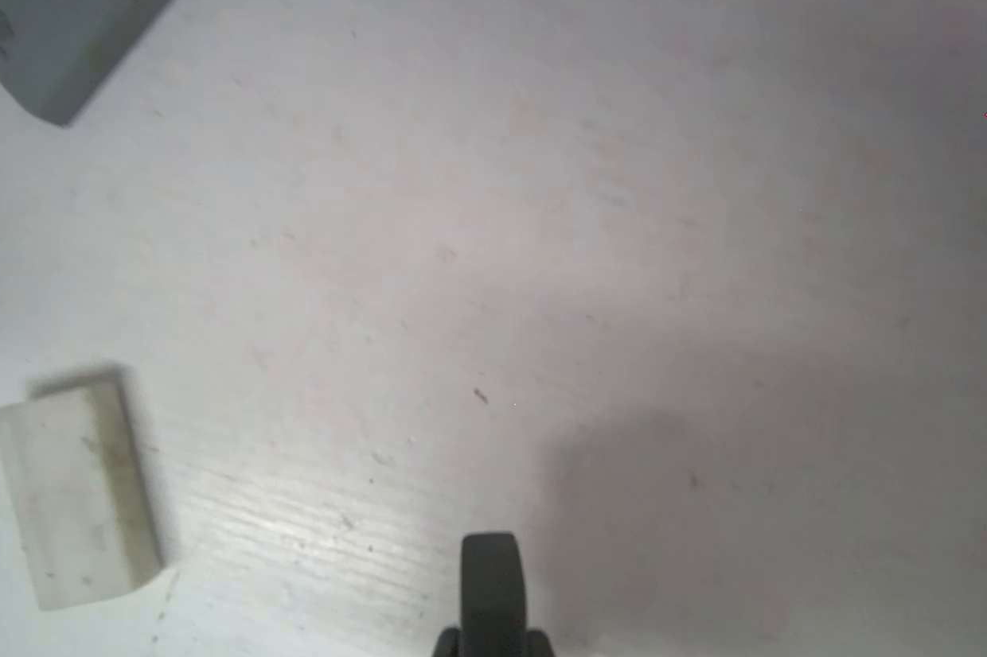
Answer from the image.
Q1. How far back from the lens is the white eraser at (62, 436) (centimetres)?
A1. The white eraser at (62, 436) sits about 11.6 cm away.

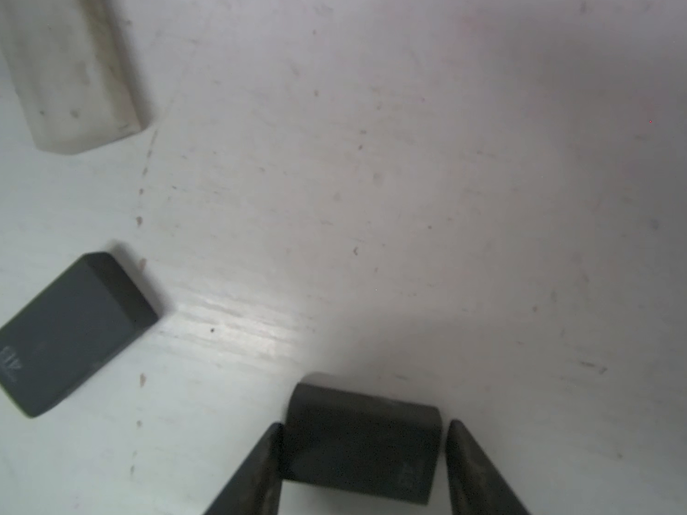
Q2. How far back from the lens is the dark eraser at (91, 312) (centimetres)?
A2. The dark eraser at (91, 312) sits about 8.5 cm away.

